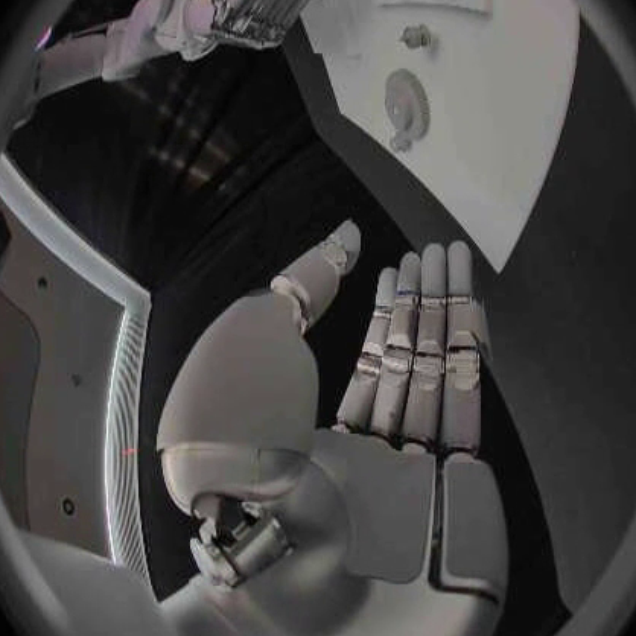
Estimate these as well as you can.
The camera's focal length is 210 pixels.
The camera is separated from the spot at pixel x=420, y=104 by 12.8 cm.
In the comparison between the spot at pixel x=467, y=151 and the spot at pixel x=410, y=204, the closer to the camera is the spot at pixel x=467, y=151.
The spot at pixel x=489, y=184 is at a depth of 11.5 cm.
